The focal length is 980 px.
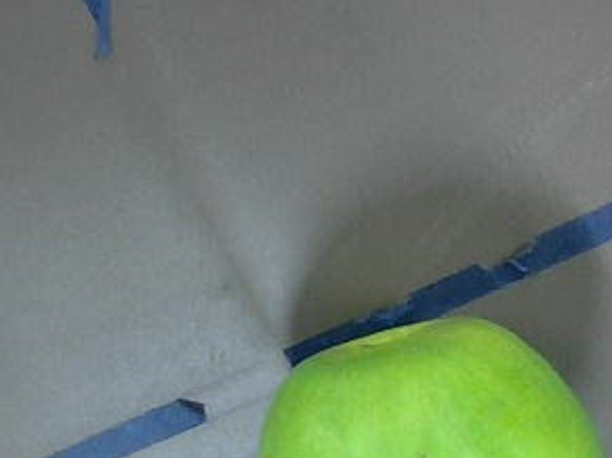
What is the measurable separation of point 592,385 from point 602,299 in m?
0.03

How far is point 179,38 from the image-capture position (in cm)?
24.3

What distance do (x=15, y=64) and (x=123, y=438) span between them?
0.362 feet

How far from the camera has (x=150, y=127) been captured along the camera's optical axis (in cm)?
25.0

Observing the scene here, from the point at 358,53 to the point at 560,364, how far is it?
0.10 meters

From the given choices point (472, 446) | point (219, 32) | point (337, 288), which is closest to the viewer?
point (472, 446)

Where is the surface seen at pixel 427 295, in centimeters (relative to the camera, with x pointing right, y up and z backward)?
(3.3, -1.8, -26.5)

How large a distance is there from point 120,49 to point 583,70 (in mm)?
115

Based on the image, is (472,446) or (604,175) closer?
(472,446)

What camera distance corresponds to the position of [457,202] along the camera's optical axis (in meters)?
0.26

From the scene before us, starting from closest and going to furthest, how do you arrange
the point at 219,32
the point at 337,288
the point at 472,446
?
the point at 472,446
the point at 219,32
the point at 337,288

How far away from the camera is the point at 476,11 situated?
0.24 meters

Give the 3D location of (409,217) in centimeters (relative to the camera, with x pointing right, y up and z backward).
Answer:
(2.7, 0.3, -25.7)

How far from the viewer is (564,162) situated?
25.1 cm

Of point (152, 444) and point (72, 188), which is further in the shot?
point (152, 444)

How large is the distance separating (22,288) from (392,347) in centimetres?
10.5

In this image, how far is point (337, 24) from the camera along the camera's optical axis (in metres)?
0.24

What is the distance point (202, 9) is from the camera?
240mm

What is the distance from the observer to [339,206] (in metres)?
0.26

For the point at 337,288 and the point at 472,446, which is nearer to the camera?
the point at 472,446

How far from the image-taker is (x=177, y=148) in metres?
0.25

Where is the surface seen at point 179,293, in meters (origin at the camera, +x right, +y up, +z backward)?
(-0.034, -0.017, -0.266)
